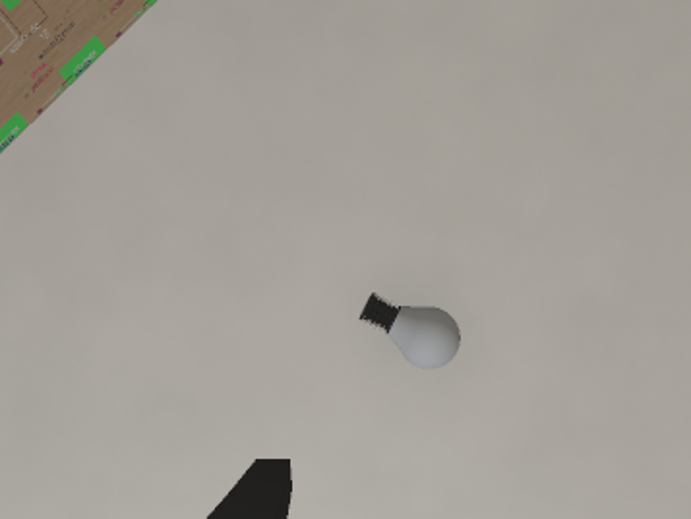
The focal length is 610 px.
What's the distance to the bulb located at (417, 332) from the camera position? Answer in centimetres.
30.1 cm

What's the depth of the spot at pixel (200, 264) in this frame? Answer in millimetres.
350 mm

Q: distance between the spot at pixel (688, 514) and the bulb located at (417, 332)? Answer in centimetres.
17.9 cm

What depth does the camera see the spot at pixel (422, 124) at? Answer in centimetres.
32.9 cm

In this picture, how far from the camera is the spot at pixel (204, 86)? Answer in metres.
0.347 m

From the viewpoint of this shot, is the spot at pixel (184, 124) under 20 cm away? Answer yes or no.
no

